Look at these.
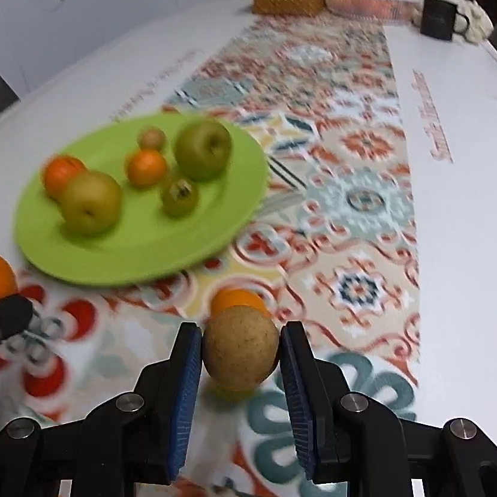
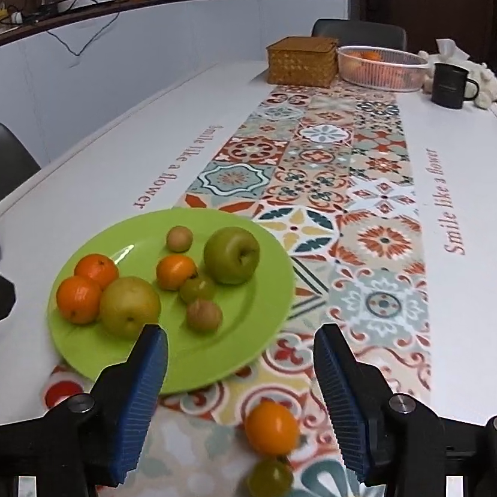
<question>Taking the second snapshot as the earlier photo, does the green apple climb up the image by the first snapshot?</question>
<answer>yes</answer>
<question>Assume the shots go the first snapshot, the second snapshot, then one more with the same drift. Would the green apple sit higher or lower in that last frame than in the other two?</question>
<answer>lower</answer>
